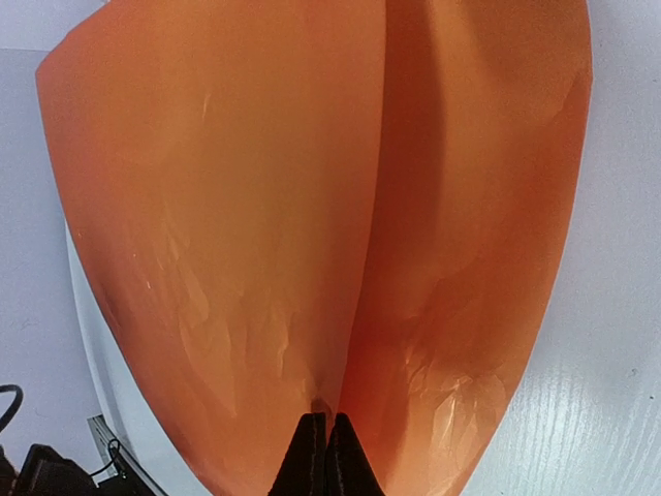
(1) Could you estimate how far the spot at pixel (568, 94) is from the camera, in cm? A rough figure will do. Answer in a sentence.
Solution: The spot at pixel (568, 94) sits 9 centimeters from the camera.
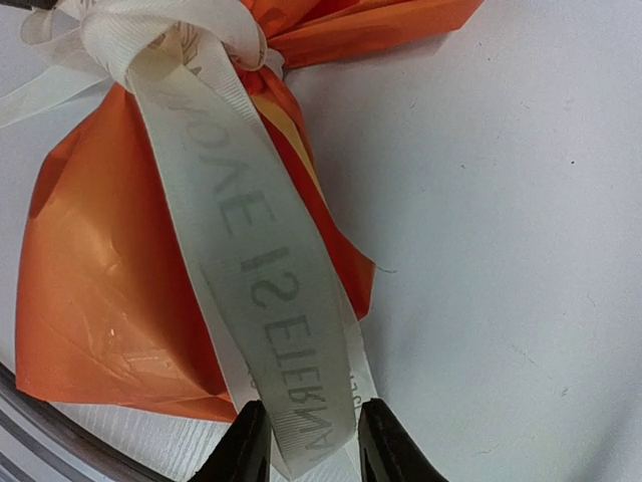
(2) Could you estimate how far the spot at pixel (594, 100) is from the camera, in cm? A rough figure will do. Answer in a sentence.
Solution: The spot at pixel (594, 100) sits 20 centimeters from the camera.
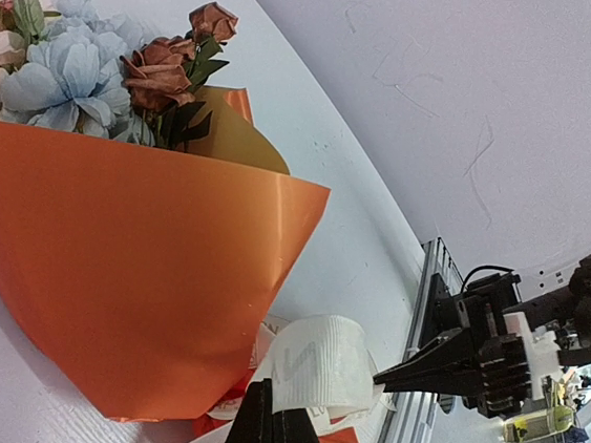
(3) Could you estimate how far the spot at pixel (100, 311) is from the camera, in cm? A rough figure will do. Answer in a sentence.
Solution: The spot at pixel (100, 311) sits 12 centimeters from the camera.
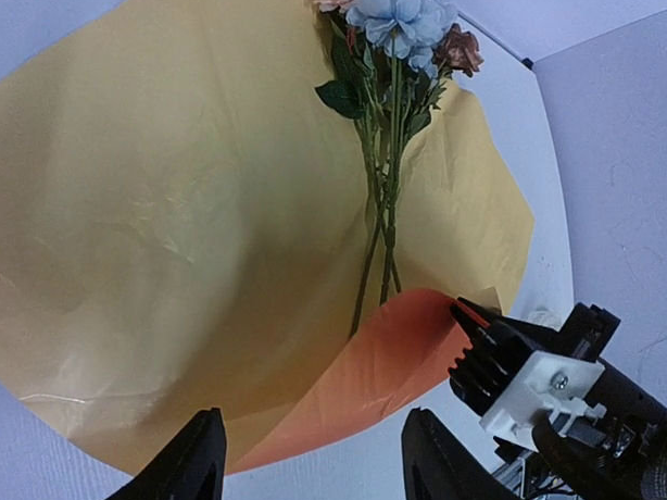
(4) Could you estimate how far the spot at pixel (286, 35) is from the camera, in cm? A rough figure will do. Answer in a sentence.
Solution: The spot at pixel (286, 35) sits 30 centimeters from the camera.
